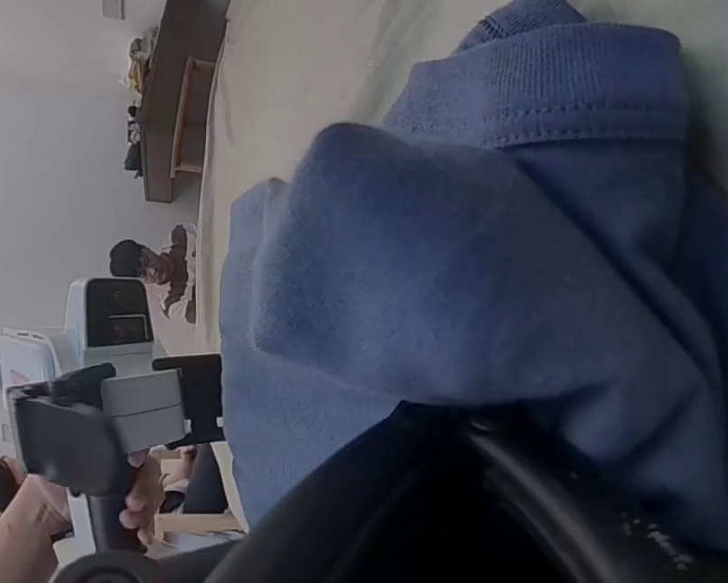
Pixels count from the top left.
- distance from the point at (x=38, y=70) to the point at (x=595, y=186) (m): 3.01
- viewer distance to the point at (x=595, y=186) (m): 0.07
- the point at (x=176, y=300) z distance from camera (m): 2.36
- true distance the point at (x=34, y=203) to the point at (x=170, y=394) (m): 2.64
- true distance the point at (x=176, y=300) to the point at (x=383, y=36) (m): 2.35
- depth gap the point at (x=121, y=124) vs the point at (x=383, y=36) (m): 2.26
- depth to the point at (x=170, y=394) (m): 0.26
